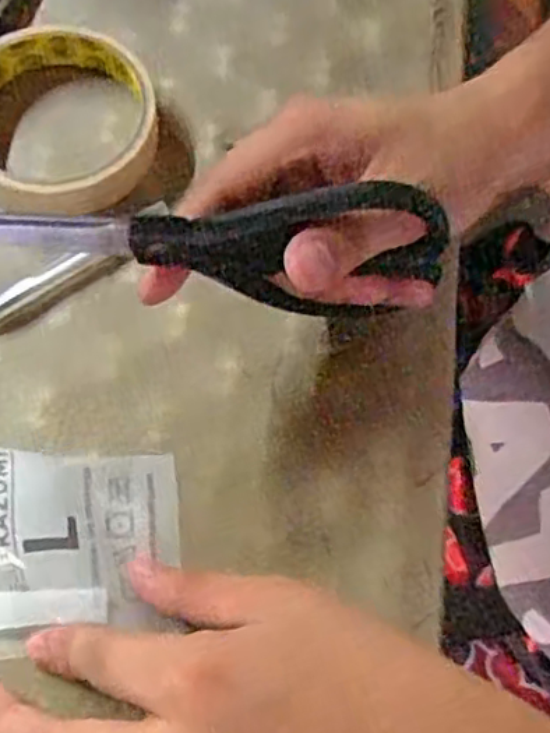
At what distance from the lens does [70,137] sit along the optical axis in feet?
1.19

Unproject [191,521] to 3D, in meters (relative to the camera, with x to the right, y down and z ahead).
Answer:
(-0.031, 0.058, 0.295)

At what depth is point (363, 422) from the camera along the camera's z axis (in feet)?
1.04

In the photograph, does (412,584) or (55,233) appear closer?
(55,233)

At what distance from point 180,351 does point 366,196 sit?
4.11 inches

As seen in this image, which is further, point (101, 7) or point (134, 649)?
point (101, 7)

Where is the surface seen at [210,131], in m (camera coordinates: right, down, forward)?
(-0.029, -0.104, 0.365)

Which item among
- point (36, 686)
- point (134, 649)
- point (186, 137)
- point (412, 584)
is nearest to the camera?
point (134, 649)

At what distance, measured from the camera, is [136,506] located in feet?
0.97

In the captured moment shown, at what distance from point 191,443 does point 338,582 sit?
76mm

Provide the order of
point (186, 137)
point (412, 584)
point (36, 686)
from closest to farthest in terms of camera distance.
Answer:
point (36, 686) → point (412, 584) → point (186, 137)

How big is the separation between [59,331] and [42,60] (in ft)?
0.43

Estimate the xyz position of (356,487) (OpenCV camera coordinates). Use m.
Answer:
(0.031, 0.047, 0.310)

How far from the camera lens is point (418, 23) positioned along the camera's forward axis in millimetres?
397

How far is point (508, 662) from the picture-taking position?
1.585ft

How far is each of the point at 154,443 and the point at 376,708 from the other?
13.4 cm

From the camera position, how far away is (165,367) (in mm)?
322

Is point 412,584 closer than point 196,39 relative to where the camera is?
Yes

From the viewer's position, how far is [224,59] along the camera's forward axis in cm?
38.4

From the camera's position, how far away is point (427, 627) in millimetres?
292

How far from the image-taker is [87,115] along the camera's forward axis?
368mm

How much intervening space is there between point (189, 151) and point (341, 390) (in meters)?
0.13

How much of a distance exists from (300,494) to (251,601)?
59 mm
